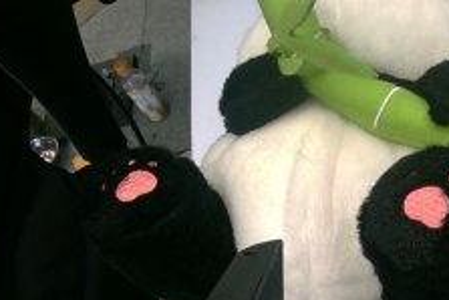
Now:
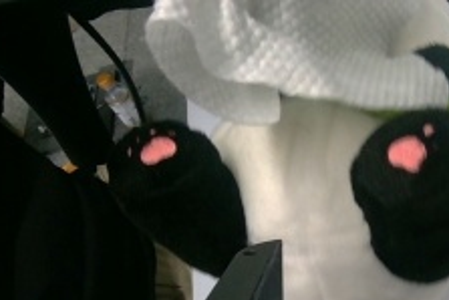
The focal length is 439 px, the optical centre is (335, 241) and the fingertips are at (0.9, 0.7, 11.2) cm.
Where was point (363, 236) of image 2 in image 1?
[373, 290]
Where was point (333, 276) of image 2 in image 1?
out of view
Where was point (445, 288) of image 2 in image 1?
out of view
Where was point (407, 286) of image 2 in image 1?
out of view
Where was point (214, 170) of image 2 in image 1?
[201, 207]
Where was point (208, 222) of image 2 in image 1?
[194, 267]
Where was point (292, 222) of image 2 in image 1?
[292, 268]
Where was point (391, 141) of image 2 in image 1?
[409, 192]
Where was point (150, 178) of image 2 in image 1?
[124, 221]
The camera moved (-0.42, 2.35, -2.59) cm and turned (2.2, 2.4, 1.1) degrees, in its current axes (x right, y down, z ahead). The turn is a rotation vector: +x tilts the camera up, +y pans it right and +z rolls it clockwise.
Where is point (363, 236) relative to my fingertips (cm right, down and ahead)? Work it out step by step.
In image 1: (373, 290)
Lens distortion: small
Without the rotation = (373, 290) rotated by (-2.2, -2.4, -1.1) degrees = (356, 306)
Parallax in y = 306 - 236 = 70 px
Pixels from centre = 306 - 241 = 65 px
Depth = (focal length * move down - pixels from centre * move ahead) / parallax = (439 * 2.35 - 65 * (-2.59)) / 70 = (1031.65 - (-168.35)) / 70 = 1200 / 70 = 17.1 cm
Right of the camera = (x - centre x) * depth / focal length = (363 - 335) * 17.1 / 439 = 1.1 cm
Down from the camera = (y - centre y) * depth / focal length = (236 - 241) * 17.1 / 439 = -0.2 cm
From the fingertips = (right, down, depth) - fingertips = (1.1, -0.2, 17.1) - (0.9, 0.7, 11.2) = (0.2, -0.9, 5.9) cm
Is that point where the fingertips would close? no
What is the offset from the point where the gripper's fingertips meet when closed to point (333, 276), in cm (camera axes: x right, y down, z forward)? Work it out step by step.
In image 1: out of view, so can't triangulate
Depth: about 18.4 cm
Right of the camera = (x - centre x) * depth / focal length = (333 - 335) * 18.4 / 439 = -0.1 cm
Down from the camera = (y - centre y) * depth / focal length = (276 - 241) * 18.4 / 439 = 1.5 cm
From the fingertips = (right, down, depth) - fingertips = (-0.1, 1.5, 18.4) - (0.9, 0.7, 11.2) = (-1.0, 0.8, 7.2) cm
Is that point where the fingertips would close? no
